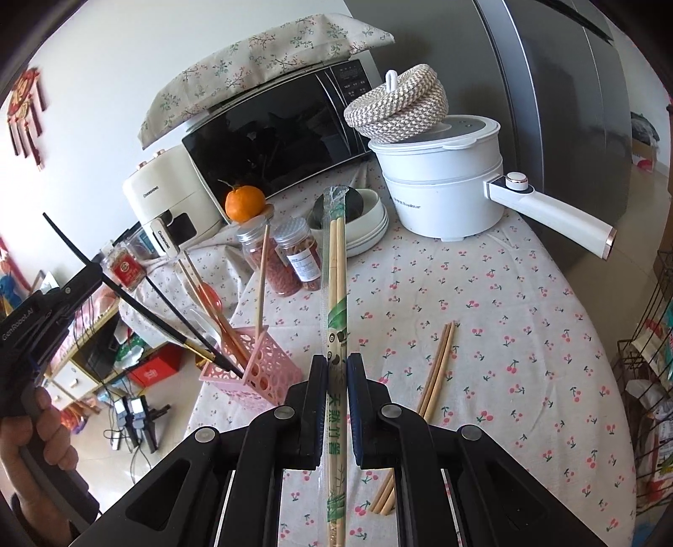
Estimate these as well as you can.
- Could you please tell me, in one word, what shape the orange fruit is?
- Round
- The bowl near (370,223) — depth?
- 435 mm
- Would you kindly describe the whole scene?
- A table with a patterned cloth holds a white electric pot, a microwave, glass jars, an orange fruit and a basket of utensils. In the foreground, black gripper jaws are positioned at a wrapped pair of chopsticks, with more chopsticks lying on the table. A hand holding a black device is visible on the left, and a large grey appliance stands behind the table.
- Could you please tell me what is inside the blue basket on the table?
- The basket is pink, not blue; it holds utensils.
